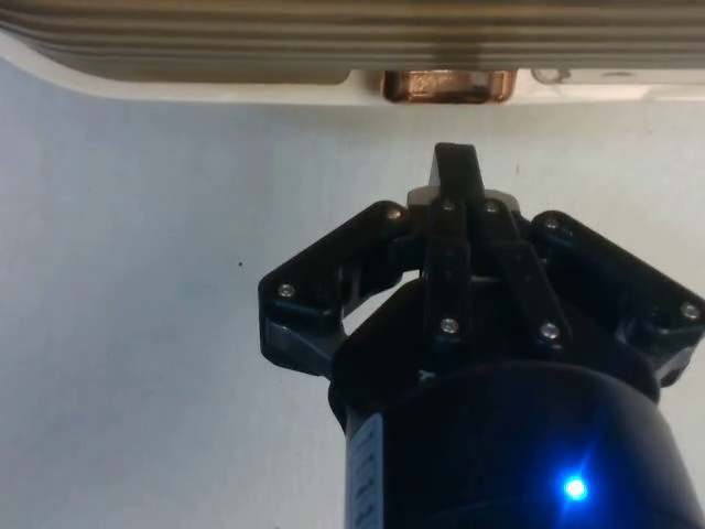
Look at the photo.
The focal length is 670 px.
which one closer to camera, the spot at pixel (172, 410) or the spot at pixel (472, 121)?

The spot at pixel (472, 121).

What's the depth to the spot at pixel (527, 193)? I need it in inches.

~15.9 inches.

Distance of the spot at pixel (197, 452) from the lens? I need it in inches.

~18.9 inches.

